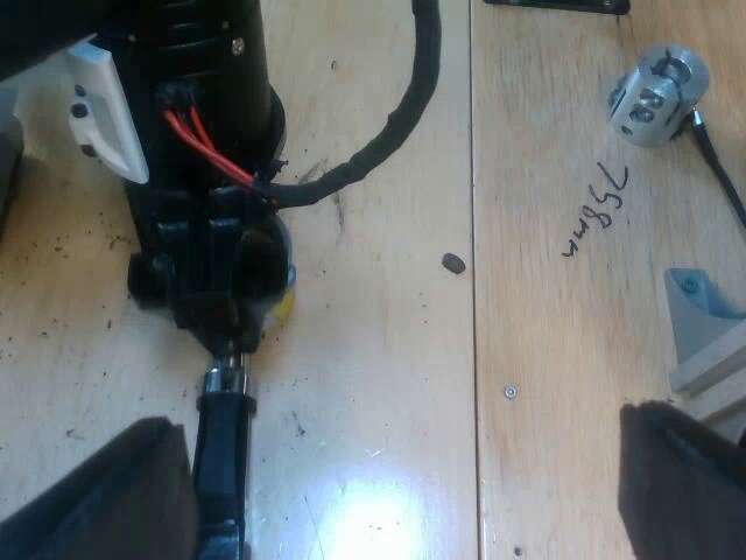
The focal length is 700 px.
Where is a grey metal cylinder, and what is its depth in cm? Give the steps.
Pixel: (651, 102)
Opposite edges: (630, 74), (688, 114)
Size in the image = sqrt((688 - 630)^2 + (114 - 74)^2) = 70 px
Physical size: about 3.8 cm
Depth = focal length * physical size / size in the image = 700 * 3.8 / 70 = 38.0 cm
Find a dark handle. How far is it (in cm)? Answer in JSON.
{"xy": [222, 455], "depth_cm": 29.2}
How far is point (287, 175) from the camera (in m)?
0.38
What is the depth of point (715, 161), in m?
0.41
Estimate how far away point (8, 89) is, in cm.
39.1
